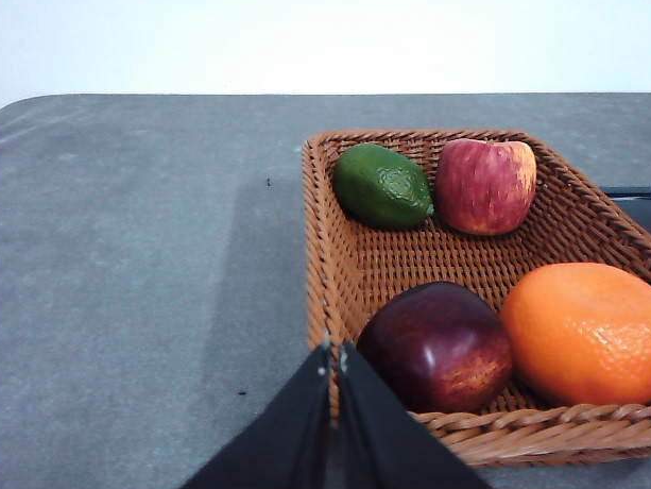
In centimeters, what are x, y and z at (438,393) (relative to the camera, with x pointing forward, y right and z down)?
(19.3, 4.5, 6.0)

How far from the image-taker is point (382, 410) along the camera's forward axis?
9.0 centimetres

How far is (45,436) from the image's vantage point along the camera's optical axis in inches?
9.39

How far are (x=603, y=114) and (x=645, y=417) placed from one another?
58.7 centimetres

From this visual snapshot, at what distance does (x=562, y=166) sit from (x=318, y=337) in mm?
250

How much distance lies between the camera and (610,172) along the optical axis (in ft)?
1.615

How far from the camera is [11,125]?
1.911 ft

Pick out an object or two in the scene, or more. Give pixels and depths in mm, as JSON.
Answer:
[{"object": "green fruit", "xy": [381, 184], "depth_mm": 347}, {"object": "dark red apple", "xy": [438, 344], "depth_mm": 197}]

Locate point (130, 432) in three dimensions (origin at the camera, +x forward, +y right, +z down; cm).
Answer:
(24.1, -9.6, 9.2)

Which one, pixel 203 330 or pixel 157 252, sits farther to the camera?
pixel 157 252

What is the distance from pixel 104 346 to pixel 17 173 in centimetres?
28.1

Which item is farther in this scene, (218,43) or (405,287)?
(218,43)

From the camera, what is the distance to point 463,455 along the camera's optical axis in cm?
16.1

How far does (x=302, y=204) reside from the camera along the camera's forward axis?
1.418 feet

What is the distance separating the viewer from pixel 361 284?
316mm

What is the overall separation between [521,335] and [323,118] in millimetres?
458

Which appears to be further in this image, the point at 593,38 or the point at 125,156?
the point at 593,38

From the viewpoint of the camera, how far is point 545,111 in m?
0.653
